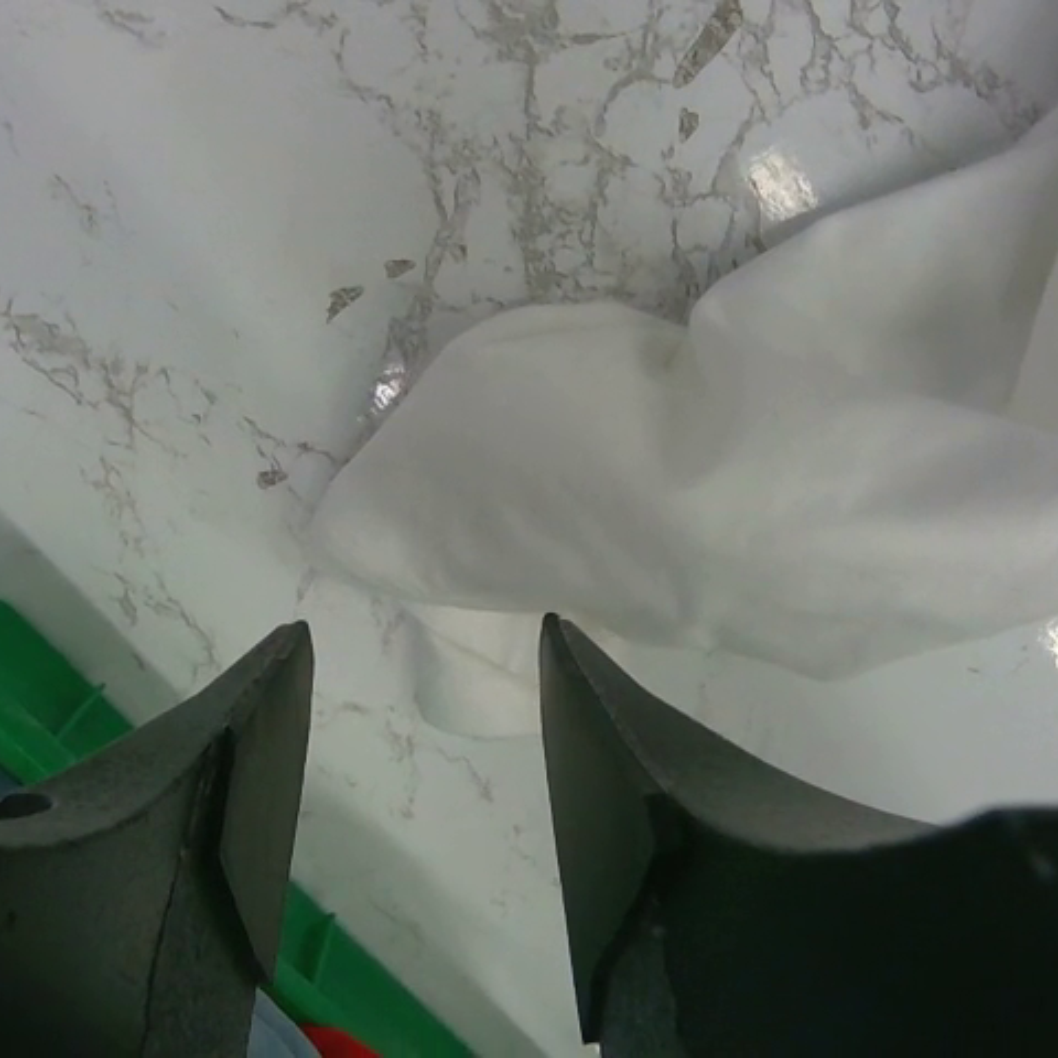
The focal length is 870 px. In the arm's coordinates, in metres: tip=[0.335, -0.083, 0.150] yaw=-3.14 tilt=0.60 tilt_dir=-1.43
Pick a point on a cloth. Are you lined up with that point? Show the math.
Cloth: pixel (847, 474)
Spot straight below the gripper: (456, 510)
Offset right in the picture ≈ 0.083 m
Offset up in the picture ≈ 0.022 m
Picture right, in the arm's axes = (cos(yaw), sin(yaw)) = (cos(-3.14), sin(-3.14)) = (-1.000, -0.002)
Picture up, in the arm's axes = (-sin(yaw), cos(yaw)) = (0.002, -1.000)
Move = offset right × picture right + offset up × picture up = 0.083 × (-1.000, -0.002) + 0.022 × (0.002, -1.000) = (-0.083, -0.022) m
Target = tip + move = (0.335, -0.083) + (-0.083, -0.022) = (0.252, -0.105) m
Distance to move = √((-0.083)² + (-0.022)²) = 0.086 m
Lined up (within 0.02 m)? 0.086 ≥ 0.02, so no
